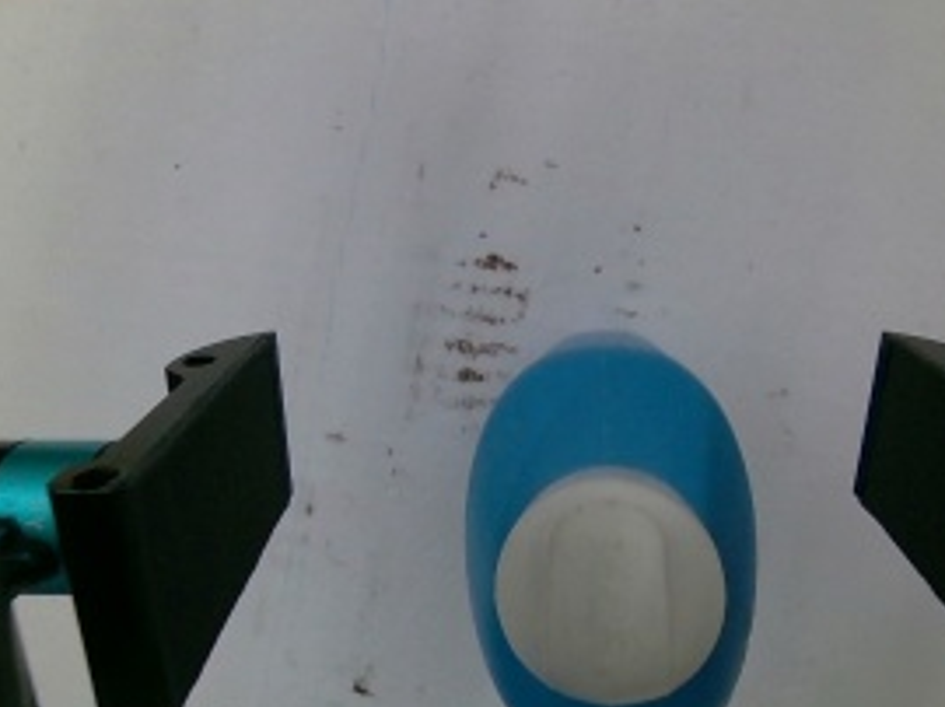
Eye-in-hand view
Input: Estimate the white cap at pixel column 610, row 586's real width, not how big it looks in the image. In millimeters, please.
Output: The white cap at pixel column 610, row 586 has a width of 31 mm.
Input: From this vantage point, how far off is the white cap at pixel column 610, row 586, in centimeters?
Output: From the lens, the white cap at pixel column 610, row 586 is about 10.1 cm away.
